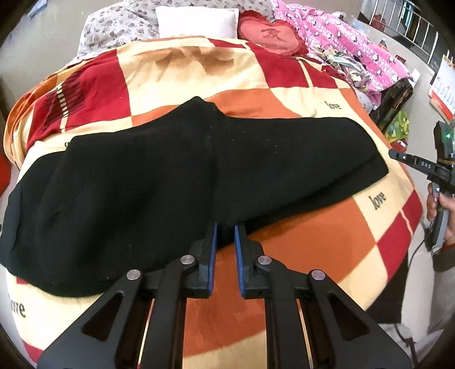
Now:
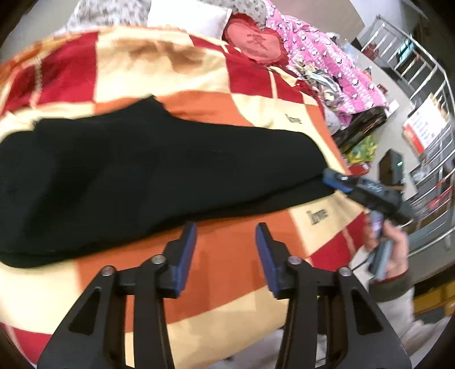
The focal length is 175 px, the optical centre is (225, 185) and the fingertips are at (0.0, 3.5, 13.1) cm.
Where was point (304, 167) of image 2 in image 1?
[357, 152]
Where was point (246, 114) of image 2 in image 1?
[291, 106]
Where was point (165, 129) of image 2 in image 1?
[222, 129]
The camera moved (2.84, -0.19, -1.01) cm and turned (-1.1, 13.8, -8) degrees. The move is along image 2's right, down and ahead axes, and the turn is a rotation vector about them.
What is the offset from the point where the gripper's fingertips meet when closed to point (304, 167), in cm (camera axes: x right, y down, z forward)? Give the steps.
In image 1: (357, 152)
Lens distortion: too large to triangulate
Depth by eye ~ 26.6 cm
Right of the camera ~ 12.9 cm
Down from the camera ~ -3.0 cm
From the fingertips = (right, down, depth) - fingertips = (12.9, -3.0, 26.6) - (0.0, 3.5, 13.1) = (12.9, -6.5, 13.5) cm
Is that point where the fingertips would close? no
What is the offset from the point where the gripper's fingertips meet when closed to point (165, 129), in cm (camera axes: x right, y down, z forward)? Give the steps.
In image 1: (222, 129)
Lens distortion: too large to triangulate
Depth by eye ~ 17.6 cm
Right of the camera ~ -6.5 cm
Down from the camera ~ -6.2 cm
From the fingertips = (right, down, depth) - fingertips = (-6.5, -6.2, 17.6) - (0.0, 3.5, 13.1) = (-6.5, -9.7, 4.5) cm
Is that point where the fingertips would close? no
